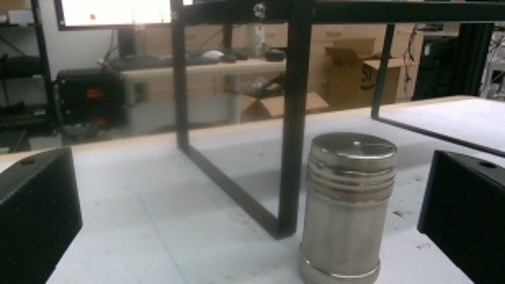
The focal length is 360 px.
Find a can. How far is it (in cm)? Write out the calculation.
Position in the image: (347, 216)
Opposite edges: (305, 212), (385, 220)
Size in pixels = sqrt((385 - 305)^2 + (220 - 212)^2) = 80 px
Physical size ≈ 3.8 cm
Depth = focal length * physical size / size in pixels = 360 * 3.8 / 80 = 17.1 cm
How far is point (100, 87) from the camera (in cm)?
262.1
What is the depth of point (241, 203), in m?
0.28
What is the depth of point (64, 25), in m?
1.48
